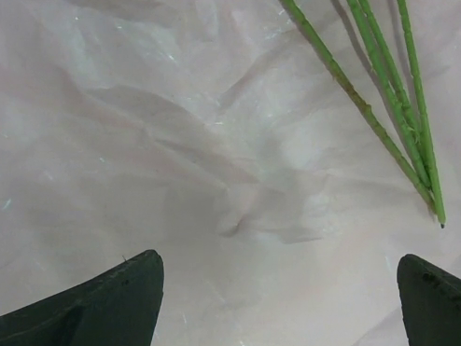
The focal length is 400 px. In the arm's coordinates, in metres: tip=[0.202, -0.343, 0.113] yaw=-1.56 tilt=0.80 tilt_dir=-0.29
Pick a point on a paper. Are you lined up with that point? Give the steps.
Paper: pixel (124, 119)
Spot straight below the gripper: (233, 226)
Gap right in the image ~ -0.057 m
Gap up in the image ~ 0.059 m
Image right, in the arm's axes = (cos(yaw), sin(yaw)) = (cos(-1.56), sin(-1.56)) = (0.011, -1.000)
Image up, in the arm's axes = (-sin(yaw), cos(yaw)) = (1.000, 0.011)
Move = gap right * image right + gap up * image up = -0.057 * (0.011, -1.000) + 0.059 * (1.000, 0.011) = (0.058, 0.058) m
Target = tip + move = (0.202, -0.343) + (0.058, 0.058) = (0.260, -0.285) m
Length of the move = sqrt(0.058**2 + 0.058**2) = 0.082 m
Lined up (within 0.02 m)? 0.082 >= 0.02, so no
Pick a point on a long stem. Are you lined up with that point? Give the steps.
Long stem: pixel (289, 5)
Spot straight below the gripper: (233, 226)
Gap right in the image ~ 0.032 m
Gap up in the image ~ 0.126 m
Image right, in the arm's axes = (cos(yaw), sin(yaw)) = (cos(-1.56), sin(-1.56)) = (0.011, -1.000)
Image up, in the arm's axes = (-sin(yaw), cos(yaw)) = (1.000, 0.011)
Move = gap right * image right + gap up * image up = 0.032 * (0.011, -1.000) + 0.126 * (1.000, 0.011) = (0.126, -0.031) m
Target = tip + move = (0.202, -0.343) + (0.126, -0.031) = (0.328, -0.374) m
Length of the move = sqrt(0.126**2 + (-0.031)**2) = 0.130 m
Lined up (within 0.02 m)? 0.130 >= 0.02, so no
